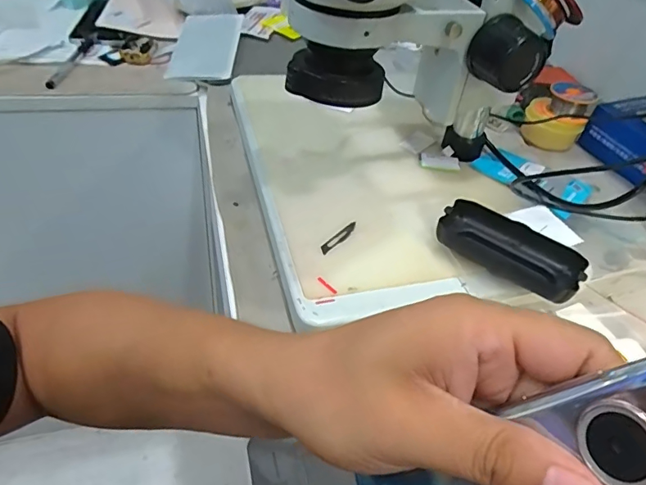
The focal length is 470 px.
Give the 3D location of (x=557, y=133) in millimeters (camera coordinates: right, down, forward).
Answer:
(287, -134, 565)

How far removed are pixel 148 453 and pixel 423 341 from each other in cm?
106.8

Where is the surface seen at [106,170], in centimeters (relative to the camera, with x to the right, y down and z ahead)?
(-29.1, -9.7, 64.3)

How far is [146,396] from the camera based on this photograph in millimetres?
229

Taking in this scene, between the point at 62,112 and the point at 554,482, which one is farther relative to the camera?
the point at 62,112

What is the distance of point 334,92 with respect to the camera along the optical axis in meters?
0.361

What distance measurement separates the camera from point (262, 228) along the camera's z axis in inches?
15.93

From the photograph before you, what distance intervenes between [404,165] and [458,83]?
0.100 meters

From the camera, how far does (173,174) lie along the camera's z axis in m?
0.654

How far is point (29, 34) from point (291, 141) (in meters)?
0.474

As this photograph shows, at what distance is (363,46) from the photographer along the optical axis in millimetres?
338

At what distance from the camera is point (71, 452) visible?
40.84 inches

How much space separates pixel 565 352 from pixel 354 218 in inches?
10.66

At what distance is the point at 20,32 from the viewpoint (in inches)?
26.78

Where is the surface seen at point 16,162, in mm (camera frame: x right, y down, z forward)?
(-398, -104, 625)

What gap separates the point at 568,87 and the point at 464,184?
0.215 metres

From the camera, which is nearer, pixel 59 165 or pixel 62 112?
pixel 62 112

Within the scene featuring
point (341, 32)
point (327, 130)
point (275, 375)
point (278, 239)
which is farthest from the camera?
point (327, 130)

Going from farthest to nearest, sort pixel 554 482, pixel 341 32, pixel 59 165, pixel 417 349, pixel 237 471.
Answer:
pixel 237 471 → pixel 59 165 → pixel 341 32 → pixel 417 349 → pixel 554 482

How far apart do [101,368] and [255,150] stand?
27.5cm

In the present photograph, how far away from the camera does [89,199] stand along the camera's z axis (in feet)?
2.236

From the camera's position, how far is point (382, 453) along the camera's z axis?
0.468 feet
